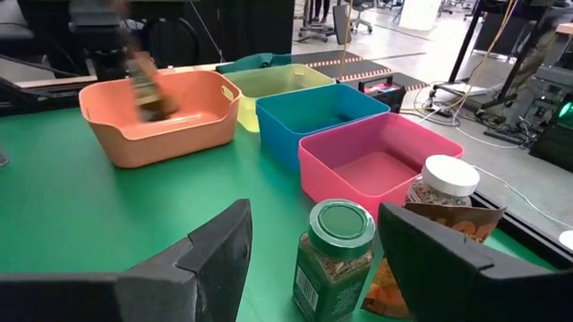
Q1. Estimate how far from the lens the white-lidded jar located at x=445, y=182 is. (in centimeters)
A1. 24.3 cm

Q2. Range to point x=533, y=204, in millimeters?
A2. 1720 mm

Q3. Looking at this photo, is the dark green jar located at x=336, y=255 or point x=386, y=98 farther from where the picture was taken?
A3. point x=386, y=98

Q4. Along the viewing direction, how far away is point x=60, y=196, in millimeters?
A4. 344 mm

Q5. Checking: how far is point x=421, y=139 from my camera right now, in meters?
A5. 0.414 m

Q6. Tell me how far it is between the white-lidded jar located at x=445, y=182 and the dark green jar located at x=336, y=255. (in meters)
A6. 0.123 m

